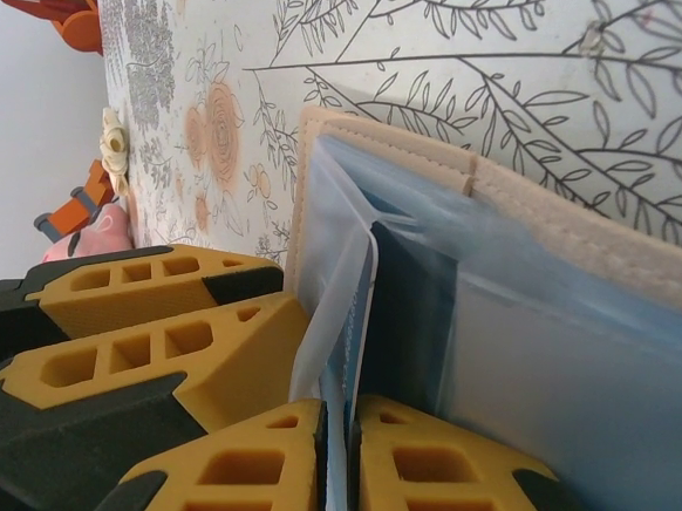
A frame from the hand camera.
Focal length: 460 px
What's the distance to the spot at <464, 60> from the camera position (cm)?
8.2 cm
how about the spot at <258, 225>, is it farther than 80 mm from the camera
yes
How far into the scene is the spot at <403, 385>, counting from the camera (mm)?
92 mm
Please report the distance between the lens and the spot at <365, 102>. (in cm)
10.8 cm
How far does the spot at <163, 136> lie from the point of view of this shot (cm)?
29.1 cm
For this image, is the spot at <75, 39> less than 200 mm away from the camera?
no
